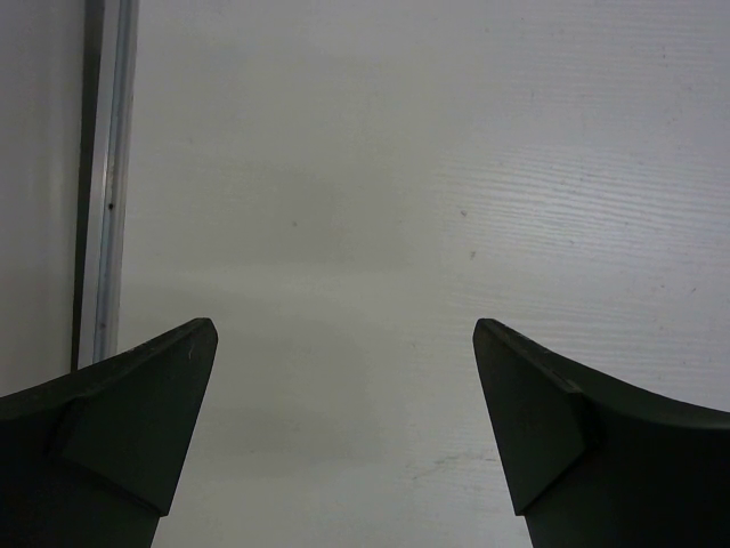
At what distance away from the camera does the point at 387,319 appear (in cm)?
25.7

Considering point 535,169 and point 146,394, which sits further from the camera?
point 535,169

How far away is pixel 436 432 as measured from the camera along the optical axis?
0.852 ft

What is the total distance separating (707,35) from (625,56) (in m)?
0.045

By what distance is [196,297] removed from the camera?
0.258 m

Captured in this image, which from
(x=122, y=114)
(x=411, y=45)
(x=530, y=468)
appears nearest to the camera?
(x=530, y=468)

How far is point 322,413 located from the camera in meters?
0.261

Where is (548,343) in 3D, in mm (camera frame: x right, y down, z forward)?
(111, 36, 256)

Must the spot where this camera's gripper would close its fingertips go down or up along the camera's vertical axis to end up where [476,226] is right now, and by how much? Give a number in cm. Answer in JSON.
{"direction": "up", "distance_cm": 4.7}

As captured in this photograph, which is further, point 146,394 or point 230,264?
point 230,264

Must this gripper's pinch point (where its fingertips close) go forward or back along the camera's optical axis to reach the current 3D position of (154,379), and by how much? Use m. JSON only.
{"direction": "back", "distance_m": 0.040}

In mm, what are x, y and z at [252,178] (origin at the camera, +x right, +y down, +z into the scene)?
(-59, -58, 253)

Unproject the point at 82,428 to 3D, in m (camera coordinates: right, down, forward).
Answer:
(-0.051, 0.028, 0.082)

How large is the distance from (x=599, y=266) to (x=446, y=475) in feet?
0.492

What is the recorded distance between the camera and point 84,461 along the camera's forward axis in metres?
0.083

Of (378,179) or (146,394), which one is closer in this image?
(146,394)

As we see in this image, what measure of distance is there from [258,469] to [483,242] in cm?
18.7

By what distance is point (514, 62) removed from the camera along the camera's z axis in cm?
24.7

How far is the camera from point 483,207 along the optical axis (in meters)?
0.252

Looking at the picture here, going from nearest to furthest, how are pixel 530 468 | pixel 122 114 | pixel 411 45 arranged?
pixel 530 468 < pixel 411 45 < pixel 122 114

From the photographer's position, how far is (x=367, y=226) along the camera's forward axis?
0.833 feet

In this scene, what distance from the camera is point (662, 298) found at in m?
0.252

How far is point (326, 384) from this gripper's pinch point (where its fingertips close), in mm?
119

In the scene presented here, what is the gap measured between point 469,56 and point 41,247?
278 millimetres

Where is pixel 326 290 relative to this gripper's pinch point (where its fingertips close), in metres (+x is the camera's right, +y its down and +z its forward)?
(-0.012, -0.011, 0.107)

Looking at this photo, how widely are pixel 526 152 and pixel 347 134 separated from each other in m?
0.102

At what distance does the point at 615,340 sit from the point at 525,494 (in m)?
0.187
